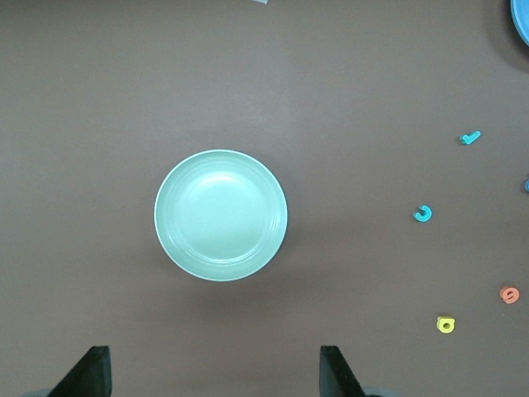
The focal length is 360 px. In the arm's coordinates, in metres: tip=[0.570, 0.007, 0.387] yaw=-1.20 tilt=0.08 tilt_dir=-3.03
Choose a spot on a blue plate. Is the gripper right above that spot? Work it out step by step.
Blue plate: at (220, 208)
Going straight down, the gripper lands at: (237, 217)
Offset right in the picture ≈ -0.026 m
Offset up in the picture ≈ 0.014 m
Picture right, in the arm's axes = (cos(yaw), sin(yaw)) = (cos(-1.20), sin(-1.20)) = (0.362, -0.932)
Picture up, in the arm's axes = (-sin(yaw), cos(yaw)) = (0.932, 0.362)
Move = offset right * picture right + offset up * picture up = -0.026 * (0.362, -0.932) + 0.014 * (0.932, 0.362) = (0.004, 0.029) m
New position = tip + move = (0.570, 0.007) + (0.004, 0.029) = (0.574, 0.036) m
Length of the move = sqrt(0.004^2 + 0.029^2) = 0.029 m
Lined up (within 0.02 m)? 0.029 >= 0.02, so no
